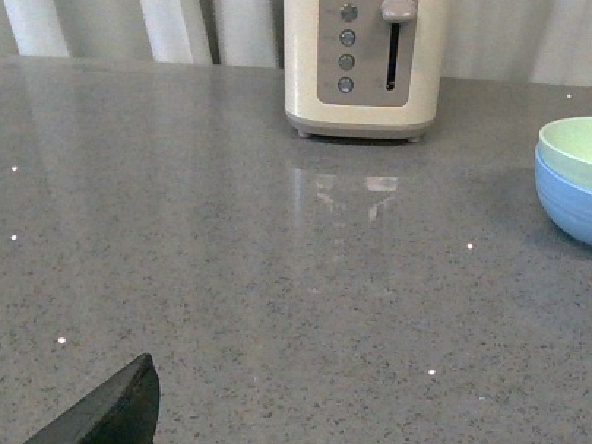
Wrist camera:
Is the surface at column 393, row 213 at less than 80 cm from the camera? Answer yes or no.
yes
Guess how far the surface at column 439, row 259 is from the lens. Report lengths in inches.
15.8 in
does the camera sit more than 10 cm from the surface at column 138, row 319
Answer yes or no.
yes
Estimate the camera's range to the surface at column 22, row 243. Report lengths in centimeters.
41.9 cm
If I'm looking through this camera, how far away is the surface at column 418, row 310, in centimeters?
34.8 cm
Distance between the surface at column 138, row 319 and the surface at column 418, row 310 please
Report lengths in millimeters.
165 mm
